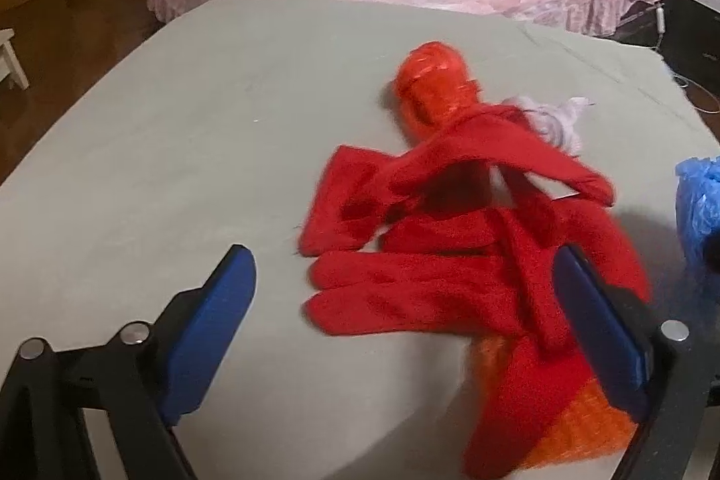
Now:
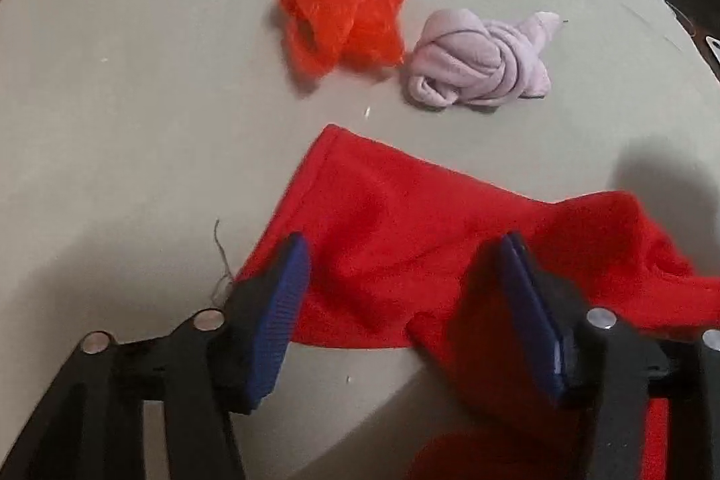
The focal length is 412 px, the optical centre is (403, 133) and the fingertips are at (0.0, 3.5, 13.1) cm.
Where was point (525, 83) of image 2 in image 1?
[565, 145]
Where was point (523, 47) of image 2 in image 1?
[564, 121]
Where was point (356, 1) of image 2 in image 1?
[456, 91]
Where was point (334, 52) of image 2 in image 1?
[445, 125]
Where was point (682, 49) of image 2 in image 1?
[691, 123]
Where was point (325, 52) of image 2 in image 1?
[438, 125]
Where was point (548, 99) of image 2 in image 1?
[580, 157]
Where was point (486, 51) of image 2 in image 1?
[540, 123]
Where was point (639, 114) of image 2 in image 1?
[652, 172]
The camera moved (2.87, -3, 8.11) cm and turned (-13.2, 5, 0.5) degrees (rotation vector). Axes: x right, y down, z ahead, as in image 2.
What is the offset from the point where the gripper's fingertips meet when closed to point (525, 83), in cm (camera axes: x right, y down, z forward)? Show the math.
Same point in image 1: (565, 145)
Lens distortion: small
With the camera's turn undone = (565, 145) rotated by (13.2, -5, -0.5) degrees = (527, 49)
Disparity in y = 49 - 83 = -34 px
Pixels from centre = 49 - 133 = -84 px
Depth = (focal length × move down - pixels from centre × move ahead) / disparity = (412 × (-3) - (-84) × 8.11) / (-34) = (-1236 - (-681.24)) / (-34) = -554.76 / (-34) = 16.3 cm
Right of the camera ≈ 5.0 cm
Down from the camera ≈ -2.1 cm
Offset = (right, down, depth) - fingertips = (5.0, -2.1, 16.3) - (0.0, 3.5, 13.1) = (5.0, -5.6, 3.2) cm
Between the fingers? no
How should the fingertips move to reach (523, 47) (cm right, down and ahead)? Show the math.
Same point in image 1: (564, 121)
Lens distortion: too large to triangulate
Depth ≈ 16.3 cm
Right of the camera ≈ 5.0 cm
Down from the camera ≈ -3.6 cm
Offset = (right, down, depth) - fingertips = (5.0, -3.6, 16.3) - (0.0, 3.5, 13.1) = (5.0, -7.1, 3.2) cm
Between the fingers? no
